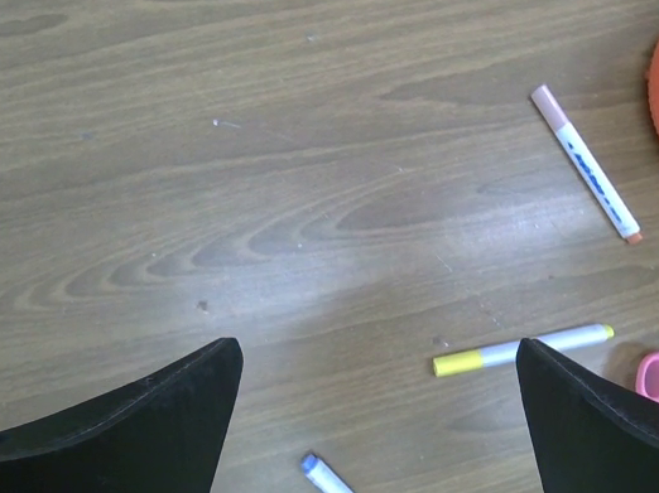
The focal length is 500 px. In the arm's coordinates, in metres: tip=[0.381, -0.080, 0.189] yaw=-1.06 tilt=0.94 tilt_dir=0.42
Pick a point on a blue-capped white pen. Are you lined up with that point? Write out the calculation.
Blue-capped white pen: at (317, 470)
Spot straight below the gripper: (358, 332)
Offset right in the picture ≈ -0.026 m
Offset up in the picture ≈ -0.085 m
Picture right, in the arm's axes = (cos(yaw), sin(yaw)) = (cos(-1.06), sin(-1.06)) = (0.489, -0.872)
Picture up, in the arm's axes = (-sin(yaw), cos(yaw)) = (0.872, 0.489)
Move = offset right * picture right + offset up * picture up = -0.026 * (0.489, -0.872) + (-0.085) * (0.872, 0.489) = (-0.087, -0.019) m
New position = tip + move = (0.381, -0.080) + (-0.087, -0.019) = (0.294, -0.099) m
Distance to move = sqrt((-0.087)^2 + (-0.019)^2) = 0.089 m
Lined up (within 0.02 m)? 0.089 >= 0.02, so no
